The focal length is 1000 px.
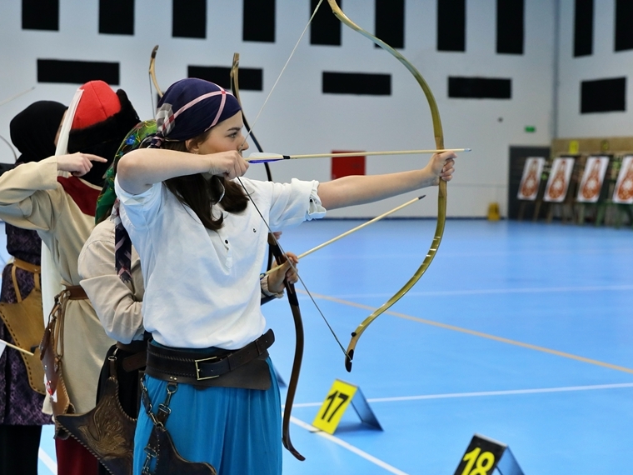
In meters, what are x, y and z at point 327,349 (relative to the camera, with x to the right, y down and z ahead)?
(0.07, 0.72, 6.42)

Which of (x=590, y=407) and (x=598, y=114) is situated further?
(x=598, y=114)

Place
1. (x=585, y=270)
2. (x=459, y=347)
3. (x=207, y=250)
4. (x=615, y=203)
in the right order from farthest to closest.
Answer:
1. (x=615, y=203)
2. (x=585, y=270)
3. (x=459, y=347)
4. (x=207, y=250)

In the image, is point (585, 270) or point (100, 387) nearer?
point (100, 387)

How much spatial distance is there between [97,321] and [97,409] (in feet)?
0.91

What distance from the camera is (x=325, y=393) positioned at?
5125 mm

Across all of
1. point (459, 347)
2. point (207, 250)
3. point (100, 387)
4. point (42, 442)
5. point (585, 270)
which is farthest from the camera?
point (585, 270)

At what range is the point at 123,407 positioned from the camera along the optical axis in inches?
93.3

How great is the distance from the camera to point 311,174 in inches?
802

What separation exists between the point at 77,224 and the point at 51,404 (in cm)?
48

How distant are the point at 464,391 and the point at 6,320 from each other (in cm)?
275

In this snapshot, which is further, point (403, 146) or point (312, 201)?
point (403, 146)

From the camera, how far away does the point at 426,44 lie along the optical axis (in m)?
21.3

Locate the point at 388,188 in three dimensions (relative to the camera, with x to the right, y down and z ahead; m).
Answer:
(0.16, -0.11, 2.22)

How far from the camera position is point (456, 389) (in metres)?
5.23

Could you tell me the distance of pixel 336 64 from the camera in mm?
20650

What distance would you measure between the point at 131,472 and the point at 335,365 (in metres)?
3.62

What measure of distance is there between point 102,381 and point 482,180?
20.4 meters

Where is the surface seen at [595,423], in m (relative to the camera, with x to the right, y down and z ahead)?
(1.26, 0.84, 4.50)

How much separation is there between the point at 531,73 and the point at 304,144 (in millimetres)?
5612

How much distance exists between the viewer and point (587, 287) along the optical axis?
9606mm

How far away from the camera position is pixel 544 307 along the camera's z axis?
8.27 m

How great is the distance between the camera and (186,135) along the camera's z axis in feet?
6.31
